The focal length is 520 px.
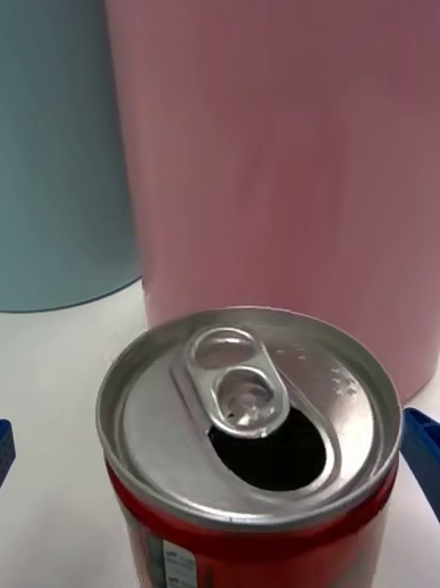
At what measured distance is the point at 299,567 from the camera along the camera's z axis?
2.97 inches

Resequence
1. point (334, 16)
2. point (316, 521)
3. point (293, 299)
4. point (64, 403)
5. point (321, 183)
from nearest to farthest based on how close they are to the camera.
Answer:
point (316, 521) → point (334, 16) → point (321, 183) → point (293, 299) → point (64, 403)

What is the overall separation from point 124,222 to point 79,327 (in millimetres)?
66

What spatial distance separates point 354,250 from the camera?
0.569 feet

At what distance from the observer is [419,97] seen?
149 millimetres

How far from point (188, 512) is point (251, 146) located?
11.4 cm

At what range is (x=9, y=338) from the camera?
279 millimetres

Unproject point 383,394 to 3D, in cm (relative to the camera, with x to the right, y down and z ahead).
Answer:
(2.9, 1.8, 9.2)

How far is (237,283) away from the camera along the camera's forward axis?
188 millimetres

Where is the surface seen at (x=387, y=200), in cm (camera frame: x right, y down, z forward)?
(5.3, -3.0, 16.5)

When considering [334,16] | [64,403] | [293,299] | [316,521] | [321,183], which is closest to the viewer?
[316,521]

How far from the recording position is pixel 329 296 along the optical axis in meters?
0.183

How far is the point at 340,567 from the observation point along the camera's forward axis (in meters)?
0.081

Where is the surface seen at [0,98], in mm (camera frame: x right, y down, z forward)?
(-102, -91, 235)

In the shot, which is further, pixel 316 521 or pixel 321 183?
pixel 321 183

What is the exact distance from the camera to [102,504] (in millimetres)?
191

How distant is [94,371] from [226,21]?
173 millimetres

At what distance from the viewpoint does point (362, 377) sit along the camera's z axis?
96mm

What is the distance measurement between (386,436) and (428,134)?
0.353 ft

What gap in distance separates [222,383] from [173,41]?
0.357 ft

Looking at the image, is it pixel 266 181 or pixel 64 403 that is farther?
pixel 64 403

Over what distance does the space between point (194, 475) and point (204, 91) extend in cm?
11.6
